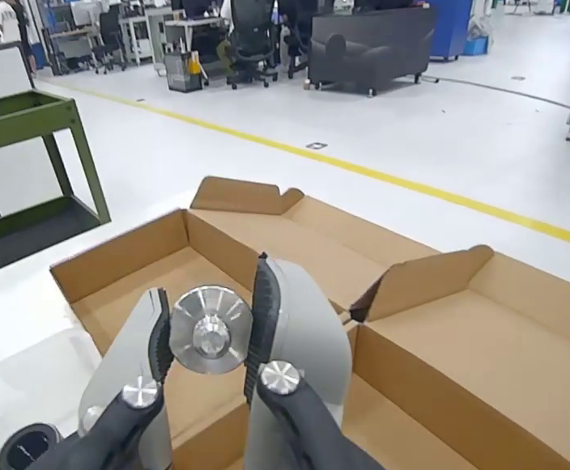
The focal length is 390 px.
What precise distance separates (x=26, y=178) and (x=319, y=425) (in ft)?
7.234

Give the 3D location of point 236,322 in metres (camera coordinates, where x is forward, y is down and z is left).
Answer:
(0.118, 0.027, 0.016)

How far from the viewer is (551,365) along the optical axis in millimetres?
376

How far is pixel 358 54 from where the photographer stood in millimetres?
3759

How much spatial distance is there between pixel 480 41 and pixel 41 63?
622.9 centimetres

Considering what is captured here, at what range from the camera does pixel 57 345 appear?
1.053 feet

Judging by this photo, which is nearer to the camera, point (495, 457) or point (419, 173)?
point (495, 457)

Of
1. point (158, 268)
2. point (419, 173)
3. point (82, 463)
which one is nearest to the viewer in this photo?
point (82, 463)

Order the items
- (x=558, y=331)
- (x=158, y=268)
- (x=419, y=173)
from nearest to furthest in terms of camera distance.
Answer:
(x=558, y=331)
(x=158, y=268)
(x=419, y=173)

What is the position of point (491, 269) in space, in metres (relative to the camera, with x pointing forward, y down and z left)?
(0.510, 0.044, -0.251)

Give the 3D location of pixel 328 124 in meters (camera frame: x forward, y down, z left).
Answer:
(3.228, -0.855, -0.306)

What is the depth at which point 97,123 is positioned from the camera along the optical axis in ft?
12.089

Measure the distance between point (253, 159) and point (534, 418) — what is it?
244.9 centimetres

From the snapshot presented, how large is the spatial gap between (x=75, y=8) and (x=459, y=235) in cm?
616.3

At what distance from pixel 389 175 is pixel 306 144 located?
0.748 meters

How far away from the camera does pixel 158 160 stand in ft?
8.836

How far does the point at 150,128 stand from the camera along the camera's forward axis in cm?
338.9

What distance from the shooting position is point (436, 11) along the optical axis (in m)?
4.072

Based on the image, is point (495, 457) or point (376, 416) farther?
point (376, 416)

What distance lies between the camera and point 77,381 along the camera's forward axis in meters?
0.347

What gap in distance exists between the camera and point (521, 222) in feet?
6.085

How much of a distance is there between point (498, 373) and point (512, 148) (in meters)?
2.705

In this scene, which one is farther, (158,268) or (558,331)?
(158,268)
